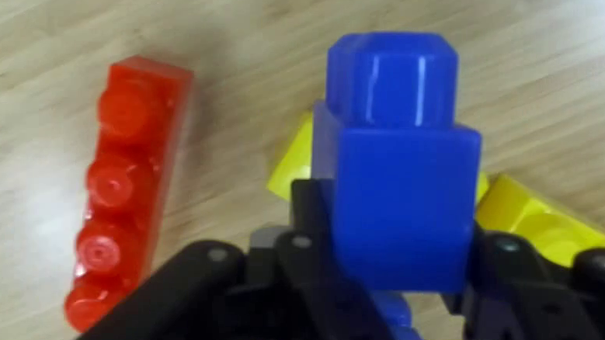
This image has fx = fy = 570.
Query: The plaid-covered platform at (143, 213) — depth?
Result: Plaid-covered platform not found.
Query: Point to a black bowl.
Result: Not in the image.
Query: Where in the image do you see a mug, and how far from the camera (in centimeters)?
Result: Not in the image.
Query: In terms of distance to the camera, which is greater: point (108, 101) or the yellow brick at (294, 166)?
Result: The yellow brick at (294, 166).
